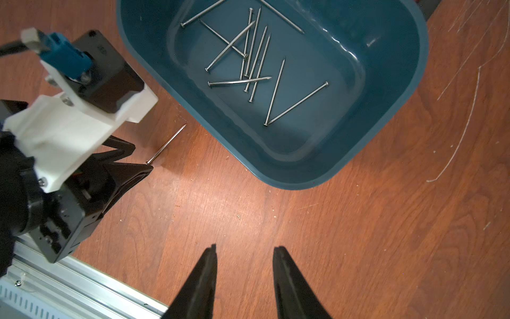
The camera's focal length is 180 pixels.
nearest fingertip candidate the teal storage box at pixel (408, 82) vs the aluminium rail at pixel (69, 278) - The teal storage box.
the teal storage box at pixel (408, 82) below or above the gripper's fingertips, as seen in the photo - Above.
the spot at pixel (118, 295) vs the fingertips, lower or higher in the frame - Lower.
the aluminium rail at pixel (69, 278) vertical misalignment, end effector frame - 7.3 inches down.
